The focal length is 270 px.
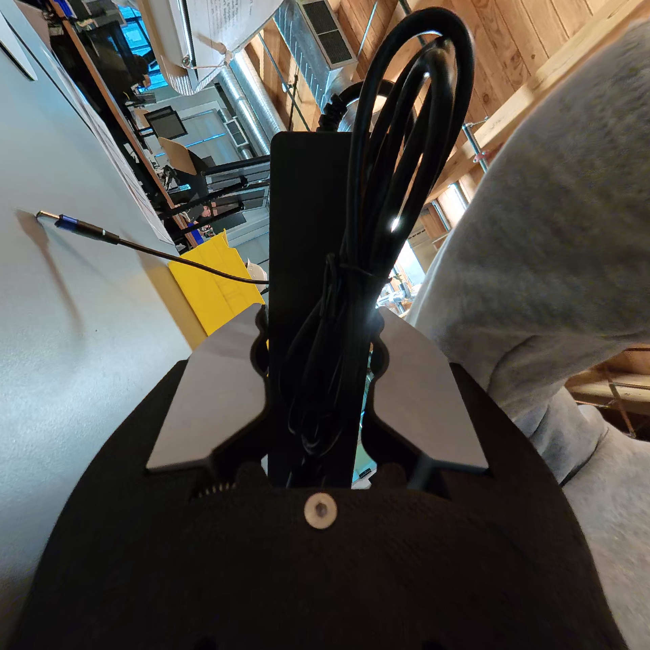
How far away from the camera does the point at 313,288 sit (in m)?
0.11

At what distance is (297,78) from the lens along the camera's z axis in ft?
13.74

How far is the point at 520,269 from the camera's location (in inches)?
4.28

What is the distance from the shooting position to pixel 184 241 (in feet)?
12.26

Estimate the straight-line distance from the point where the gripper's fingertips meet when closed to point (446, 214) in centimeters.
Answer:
371.0

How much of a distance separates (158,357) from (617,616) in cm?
35.4

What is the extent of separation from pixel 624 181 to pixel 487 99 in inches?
127.76

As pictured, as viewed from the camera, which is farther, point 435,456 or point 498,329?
point 498,329

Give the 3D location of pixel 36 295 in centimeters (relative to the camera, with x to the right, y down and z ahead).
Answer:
(-11.2, -1.2, 10.6)

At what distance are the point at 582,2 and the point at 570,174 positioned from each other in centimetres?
290.1

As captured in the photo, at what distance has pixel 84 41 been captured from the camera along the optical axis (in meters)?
2.16

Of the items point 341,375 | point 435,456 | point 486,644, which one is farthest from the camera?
point 341,375

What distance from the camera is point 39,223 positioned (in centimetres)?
13.6

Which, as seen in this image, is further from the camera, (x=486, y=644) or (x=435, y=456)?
(x=435, y=456)

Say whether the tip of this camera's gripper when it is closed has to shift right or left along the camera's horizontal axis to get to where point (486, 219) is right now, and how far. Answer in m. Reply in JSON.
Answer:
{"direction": "right", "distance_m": 0.068}

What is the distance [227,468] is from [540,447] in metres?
0.32

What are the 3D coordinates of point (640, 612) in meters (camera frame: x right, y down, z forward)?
(0.206, 0.187, 0.178)

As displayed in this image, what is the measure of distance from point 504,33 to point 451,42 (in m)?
3.19

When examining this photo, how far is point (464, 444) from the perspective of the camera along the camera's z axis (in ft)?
0.21

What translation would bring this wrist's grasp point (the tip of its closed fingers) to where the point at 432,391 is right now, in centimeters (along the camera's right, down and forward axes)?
(3.3, 2.9, -6.5)

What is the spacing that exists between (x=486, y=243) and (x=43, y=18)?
2.86 metres

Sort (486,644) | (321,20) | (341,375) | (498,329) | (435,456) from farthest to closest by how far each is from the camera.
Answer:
(321,20)
(498,329)
(341,375)
(435,456)
(486,644)

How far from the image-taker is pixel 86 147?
1.085 ft

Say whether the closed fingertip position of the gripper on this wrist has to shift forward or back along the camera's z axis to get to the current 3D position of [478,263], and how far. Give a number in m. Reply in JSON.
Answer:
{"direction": "back", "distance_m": 0.024}

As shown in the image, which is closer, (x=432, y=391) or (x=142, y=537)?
(x=142, y=537)

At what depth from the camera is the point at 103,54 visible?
93.24 inches

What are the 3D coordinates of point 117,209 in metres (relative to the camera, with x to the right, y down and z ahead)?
(-0.238, -0.132, 0.313)
